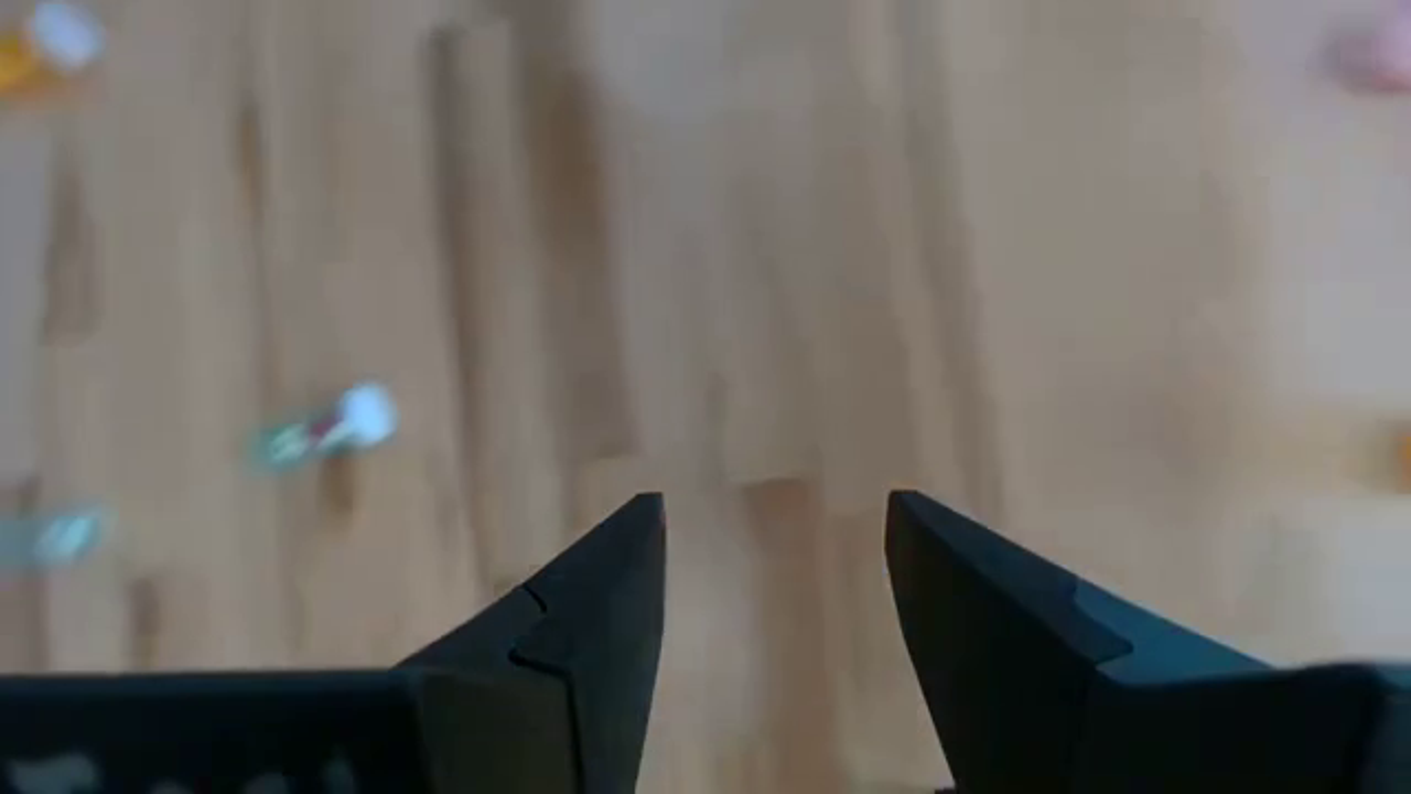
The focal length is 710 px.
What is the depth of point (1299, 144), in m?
0.336
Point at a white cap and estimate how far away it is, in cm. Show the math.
Position in the image: (364, 404)
Opposite edges: (358, 387), (376, 442)
Size in the image = √((376 - 358)² + (442 - 387)²) = 58 px
Real size ≈ 2.7 cm
Depth = focal length × real size / size in the image = 710 × 2.7 / 58 = 33.1 cm
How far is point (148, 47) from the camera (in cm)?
36.8
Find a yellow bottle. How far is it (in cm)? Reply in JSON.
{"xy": [51, 47], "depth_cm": 35.5}
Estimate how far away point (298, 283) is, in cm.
35.7
